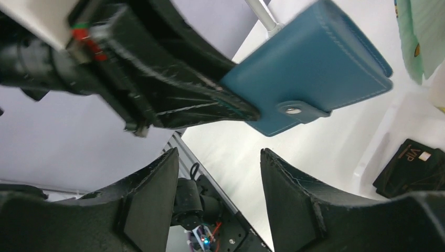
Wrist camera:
fingertips to the black card at (414, 165) under 17 inches? Answer yes or no.

yes

